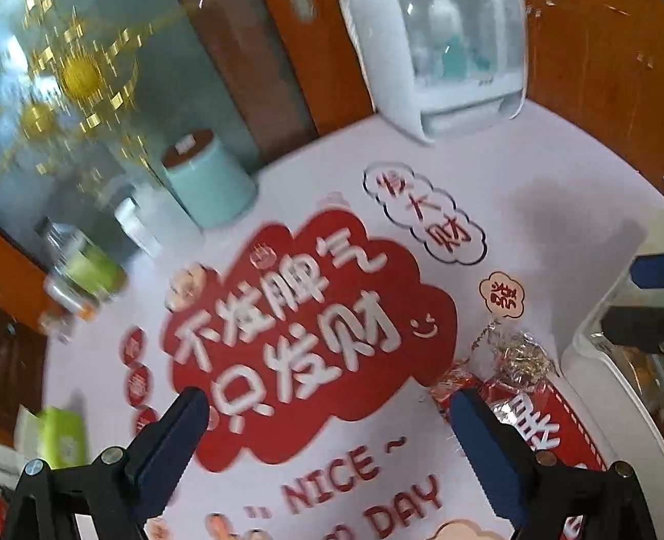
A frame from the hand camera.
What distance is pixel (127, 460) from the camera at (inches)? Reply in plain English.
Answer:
It's about 2.4 in away.
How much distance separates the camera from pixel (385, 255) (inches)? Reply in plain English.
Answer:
The camera is 14.2 in from pixel (385, 255).
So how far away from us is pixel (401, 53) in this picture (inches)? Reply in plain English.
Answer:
Close to 13.1 in.
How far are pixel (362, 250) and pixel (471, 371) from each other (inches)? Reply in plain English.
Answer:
Around 7.4 in.
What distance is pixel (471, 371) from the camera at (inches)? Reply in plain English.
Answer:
It's roughly 10.2 in from the lens.
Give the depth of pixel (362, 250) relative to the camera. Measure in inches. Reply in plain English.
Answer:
Around 14.7 in.
